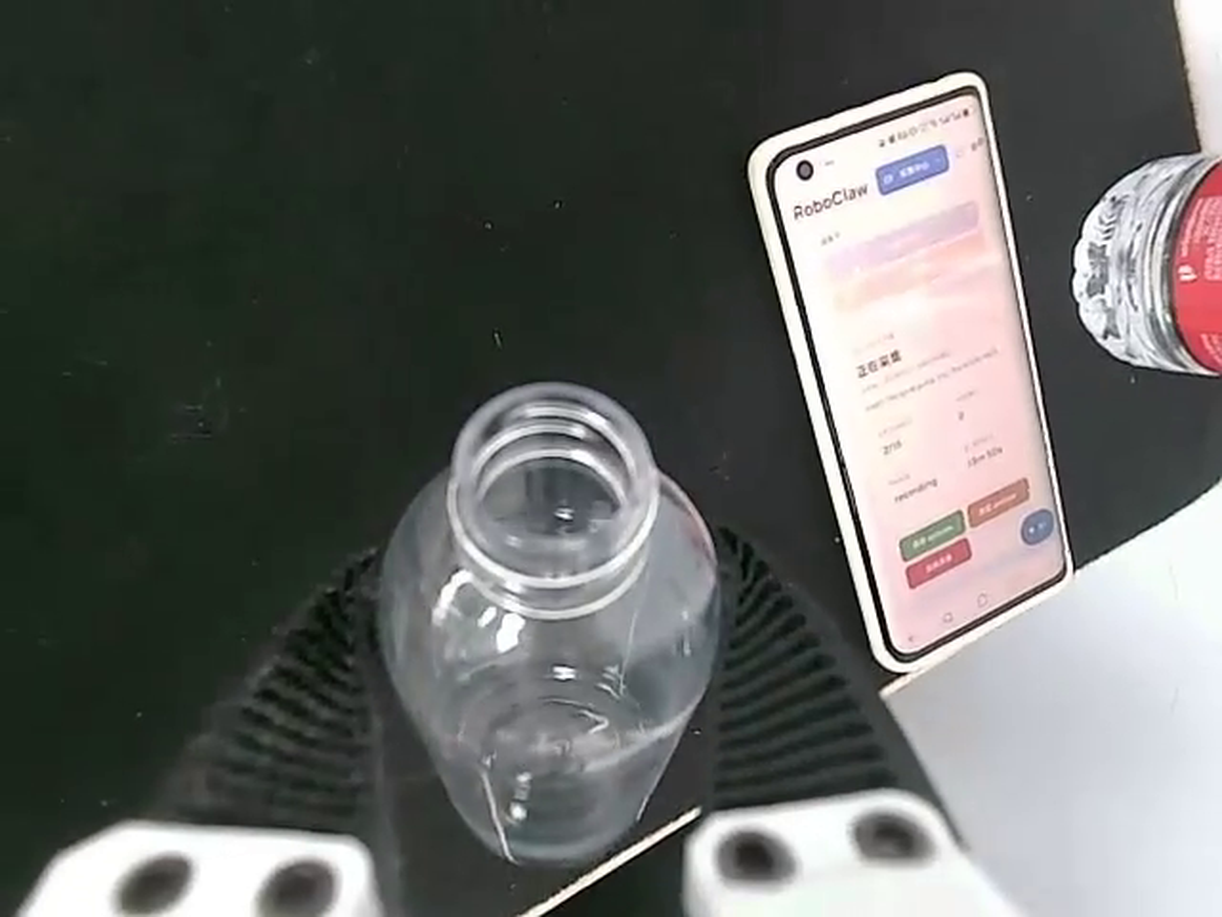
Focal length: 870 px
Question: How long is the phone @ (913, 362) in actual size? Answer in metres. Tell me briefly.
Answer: 0.158 m end to end.

